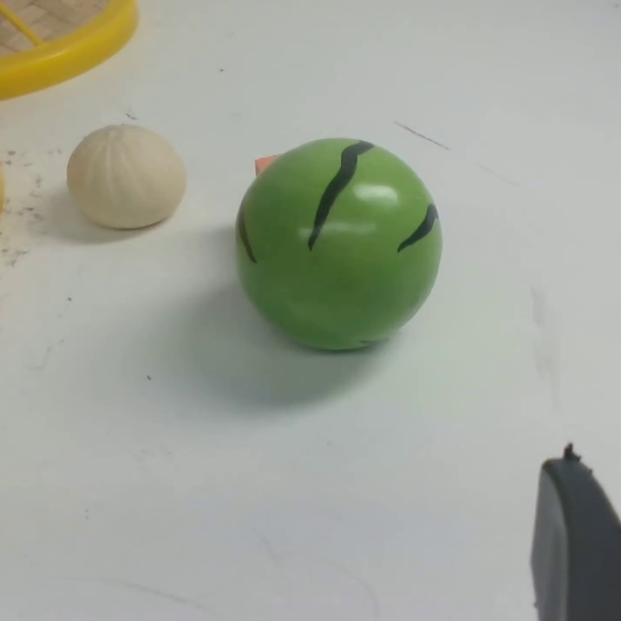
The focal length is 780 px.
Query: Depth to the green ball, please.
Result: 0.256 m
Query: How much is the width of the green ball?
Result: 0.072 m
